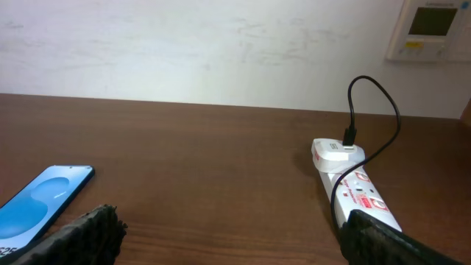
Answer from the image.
If the hand sits mid-frame, which side of it, right or left, has more room to spare because of the white adapter seen at (x=335, y=157)? -> left
Turning the photo upside down by spinning it 180 degrees, on which side would the white adapter seen at (x=335, y=157) appear, left or right? -> left
